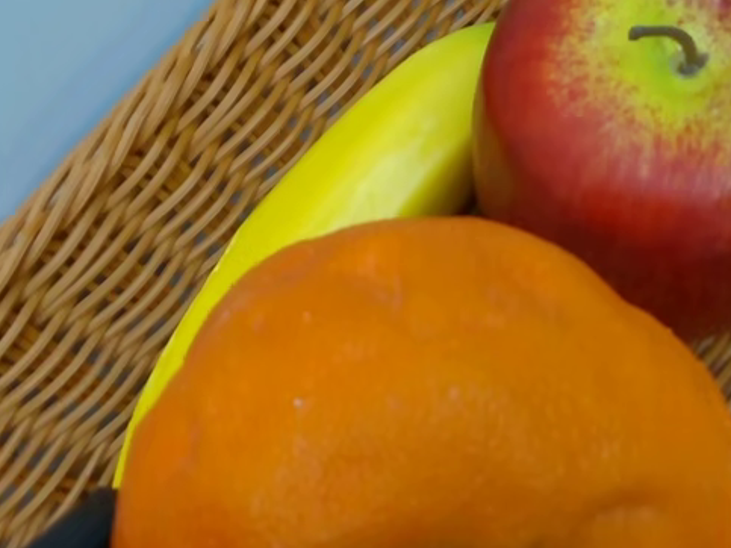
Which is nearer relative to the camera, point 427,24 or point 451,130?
point 451,130

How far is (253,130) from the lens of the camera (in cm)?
21.1

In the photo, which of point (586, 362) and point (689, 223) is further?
point (689, 223)

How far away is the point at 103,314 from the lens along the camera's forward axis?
0.662ft

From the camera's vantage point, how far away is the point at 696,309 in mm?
157

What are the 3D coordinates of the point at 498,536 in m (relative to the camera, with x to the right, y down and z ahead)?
(0.011, 0.022, 0.076)

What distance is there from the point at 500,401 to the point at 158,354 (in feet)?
0.499

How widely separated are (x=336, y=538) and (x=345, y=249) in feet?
0.101

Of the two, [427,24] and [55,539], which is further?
[427,24]

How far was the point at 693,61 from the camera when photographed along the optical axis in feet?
0.489

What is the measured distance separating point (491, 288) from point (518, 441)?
16 millimetres

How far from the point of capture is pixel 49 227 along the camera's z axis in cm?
18.7

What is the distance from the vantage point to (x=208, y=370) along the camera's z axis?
0.285 feet

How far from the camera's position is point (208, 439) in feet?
0.265

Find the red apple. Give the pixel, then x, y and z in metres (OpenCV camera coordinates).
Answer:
[690, 106], at (0.052, -0.027, 0.146)

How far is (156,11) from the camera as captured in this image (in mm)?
215

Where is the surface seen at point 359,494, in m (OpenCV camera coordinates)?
(0.000, 0.018, 0.074)

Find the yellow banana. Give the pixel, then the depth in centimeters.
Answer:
(357, 182), 18.5 centimeters
